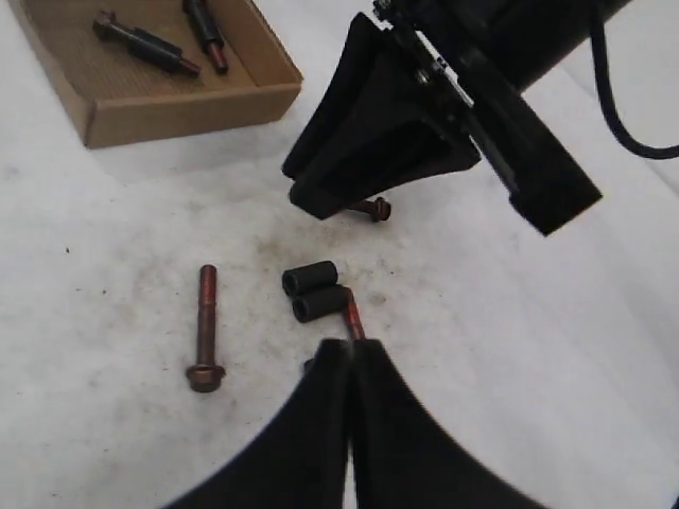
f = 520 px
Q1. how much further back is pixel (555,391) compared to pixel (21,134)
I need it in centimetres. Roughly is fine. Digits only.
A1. 9

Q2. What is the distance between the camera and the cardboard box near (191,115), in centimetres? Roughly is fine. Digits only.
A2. 35

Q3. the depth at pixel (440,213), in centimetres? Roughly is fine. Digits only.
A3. 45

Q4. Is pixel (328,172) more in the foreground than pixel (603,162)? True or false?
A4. True

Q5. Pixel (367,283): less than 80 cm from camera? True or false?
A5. True

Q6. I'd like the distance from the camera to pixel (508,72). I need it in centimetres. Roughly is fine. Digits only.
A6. 18

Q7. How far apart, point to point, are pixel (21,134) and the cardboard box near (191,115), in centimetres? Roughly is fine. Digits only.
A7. 10

